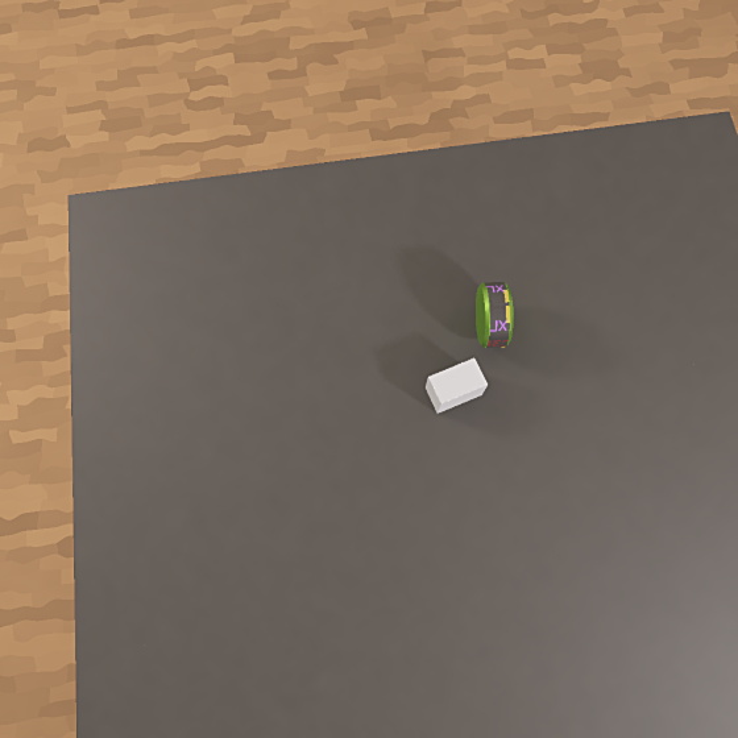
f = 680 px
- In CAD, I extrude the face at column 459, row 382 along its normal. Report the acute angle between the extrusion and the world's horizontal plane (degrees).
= 90
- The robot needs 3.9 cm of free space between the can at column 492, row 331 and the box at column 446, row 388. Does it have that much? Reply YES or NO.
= NO.
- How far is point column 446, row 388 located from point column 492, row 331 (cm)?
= 9.2
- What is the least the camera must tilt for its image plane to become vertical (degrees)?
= 73
